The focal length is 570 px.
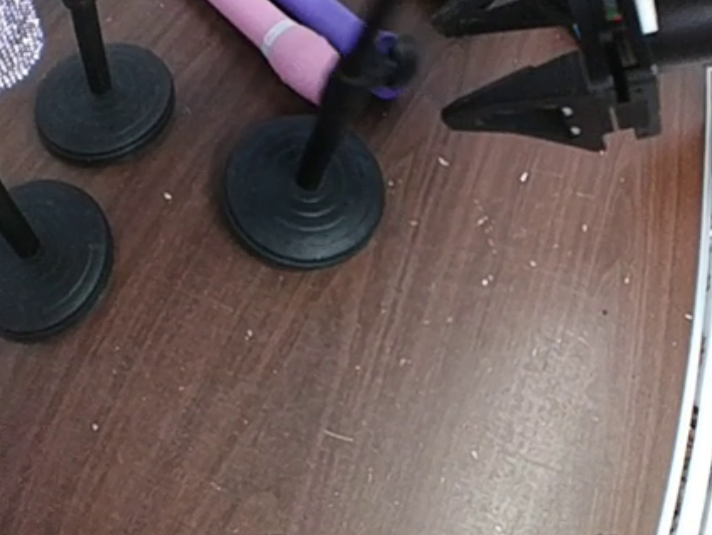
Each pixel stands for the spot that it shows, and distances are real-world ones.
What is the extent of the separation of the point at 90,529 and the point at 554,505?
29.2 centimetres

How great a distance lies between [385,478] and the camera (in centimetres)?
33.0

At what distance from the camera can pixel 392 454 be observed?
336 millimetres

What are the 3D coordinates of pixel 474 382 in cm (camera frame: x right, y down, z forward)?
(7.8, 7.6, 36.4)

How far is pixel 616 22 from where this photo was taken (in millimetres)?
203

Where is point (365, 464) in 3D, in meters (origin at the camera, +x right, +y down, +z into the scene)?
(0.004, 0.119, 0.331)

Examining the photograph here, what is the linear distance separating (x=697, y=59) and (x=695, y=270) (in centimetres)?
28.8

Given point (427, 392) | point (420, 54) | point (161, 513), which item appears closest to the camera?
point (161, 513)

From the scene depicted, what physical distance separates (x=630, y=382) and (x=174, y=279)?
33.0cm

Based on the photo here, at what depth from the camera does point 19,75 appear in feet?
0.552

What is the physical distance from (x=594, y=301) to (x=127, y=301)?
33.3 centimetres

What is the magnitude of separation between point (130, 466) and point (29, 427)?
70mm

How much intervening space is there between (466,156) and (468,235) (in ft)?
0.234

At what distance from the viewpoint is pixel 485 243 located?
407 millimetres

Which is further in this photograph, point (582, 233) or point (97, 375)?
point (582, 233)

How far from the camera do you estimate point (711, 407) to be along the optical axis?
38.6cm

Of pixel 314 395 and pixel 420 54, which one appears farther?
pixel 420 54

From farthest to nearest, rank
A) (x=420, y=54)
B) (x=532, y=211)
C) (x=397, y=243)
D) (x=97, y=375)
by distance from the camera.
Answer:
(x=420, y=54) > (x=532, y=211) > (x=397, y=243) > (x=97, y=375)

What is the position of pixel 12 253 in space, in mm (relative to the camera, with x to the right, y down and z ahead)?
(-221, -9, 323)

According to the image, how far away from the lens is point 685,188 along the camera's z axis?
47.4 cm

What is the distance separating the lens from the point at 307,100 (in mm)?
430

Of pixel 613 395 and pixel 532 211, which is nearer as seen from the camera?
pixel 613 395

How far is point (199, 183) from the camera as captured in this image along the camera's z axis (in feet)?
1.267
